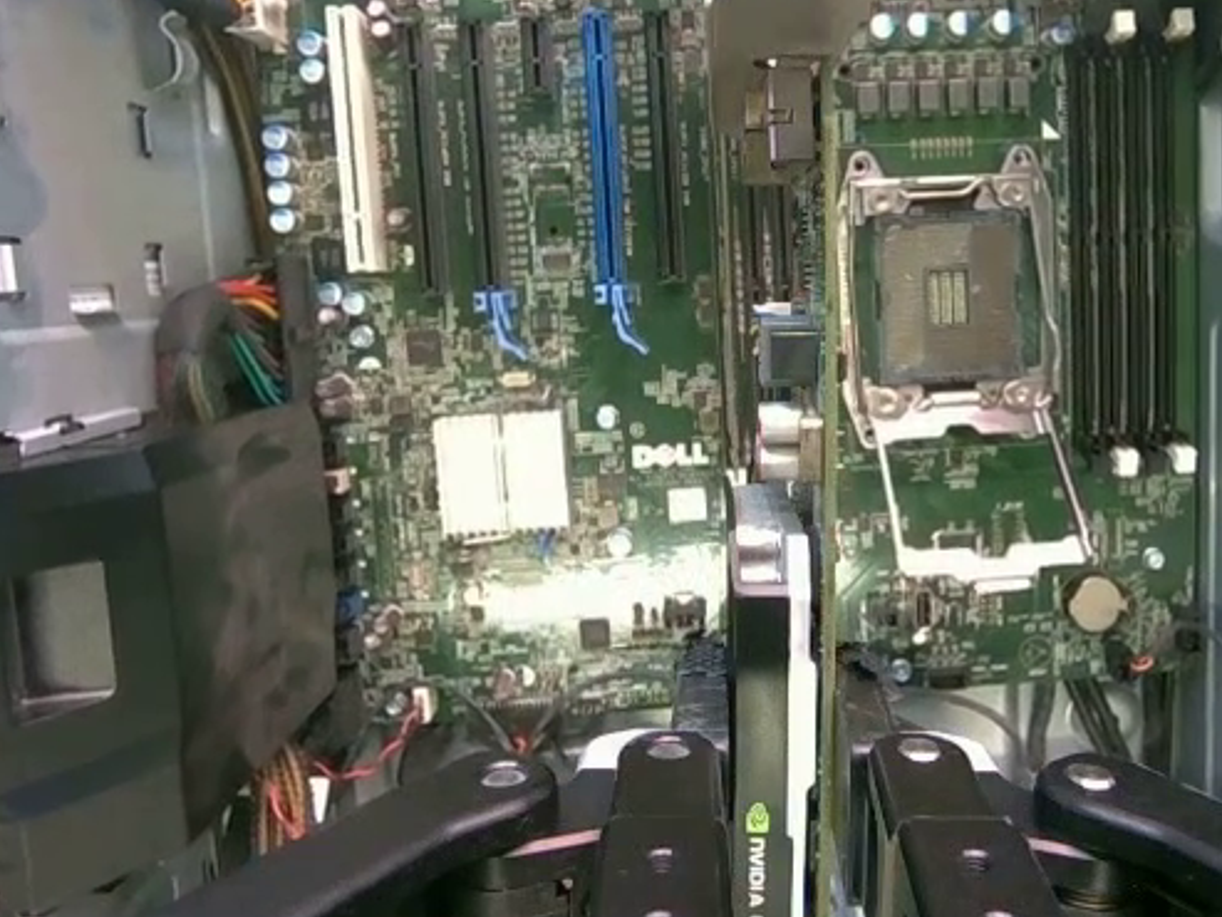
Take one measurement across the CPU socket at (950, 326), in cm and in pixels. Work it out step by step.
Actual size ≈ 8.5 cm
Edges: (943, 178), (955, 425)
Size in pixels = √((955 − 943)² + (425 − 178)²) = 247 px
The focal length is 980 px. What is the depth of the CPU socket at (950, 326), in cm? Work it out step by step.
Distance from the camera = focal length × actual size ÷ size in pixels = 980 × 8.5 ÷ 247 = 33.7 cm
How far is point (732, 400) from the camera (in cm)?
33.9
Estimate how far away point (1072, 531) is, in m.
0.355
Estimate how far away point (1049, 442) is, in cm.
34.4
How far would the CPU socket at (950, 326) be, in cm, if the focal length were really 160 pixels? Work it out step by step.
Distance from the camera = focal length × actual size ÷ size in pixels = 160 × 8.5 ÷ 247 = 5.5 cm
